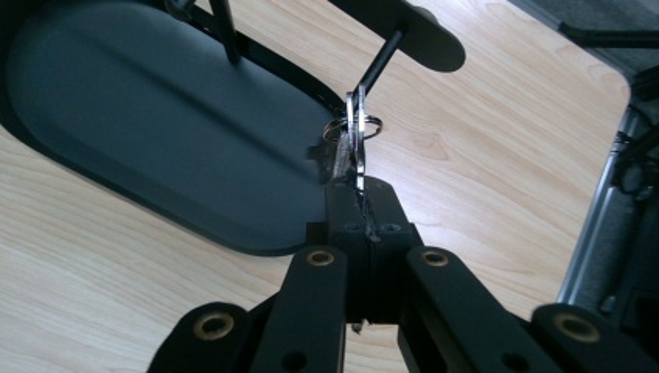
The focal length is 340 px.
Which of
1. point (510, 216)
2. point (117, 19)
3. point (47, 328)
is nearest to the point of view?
point (47, 328)

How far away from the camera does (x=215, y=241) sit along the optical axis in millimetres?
278

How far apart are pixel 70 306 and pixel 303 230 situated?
18.8 centimetres

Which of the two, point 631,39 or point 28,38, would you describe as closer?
point 28,38

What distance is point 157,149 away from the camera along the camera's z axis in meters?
0.274

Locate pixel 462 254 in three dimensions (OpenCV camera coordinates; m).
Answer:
(0.127, 0.065, 0.321)

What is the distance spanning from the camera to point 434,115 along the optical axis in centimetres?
32.4

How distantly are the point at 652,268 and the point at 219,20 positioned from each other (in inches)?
54.67

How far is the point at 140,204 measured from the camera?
26.9 centimetres

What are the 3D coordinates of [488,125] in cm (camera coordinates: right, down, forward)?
(15.9, -6.1, 33.5)

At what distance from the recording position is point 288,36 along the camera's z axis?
11.91 inches

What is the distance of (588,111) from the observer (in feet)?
1.181

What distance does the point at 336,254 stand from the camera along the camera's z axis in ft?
0.247

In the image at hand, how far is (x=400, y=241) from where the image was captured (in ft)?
0.270

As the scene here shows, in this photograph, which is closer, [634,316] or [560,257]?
[560,257]

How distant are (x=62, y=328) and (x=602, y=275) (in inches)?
55.13

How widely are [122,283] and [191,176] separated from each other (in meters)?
0.099

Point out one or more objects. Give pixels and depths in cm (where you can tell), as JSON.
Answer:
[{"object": "small ring", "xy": [366, 125]}, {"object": "key", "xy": [353, 143]}, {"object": "thin peg", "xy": [381, 66]}, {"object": "tray", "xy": [148, 109], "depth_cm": 27.5}]
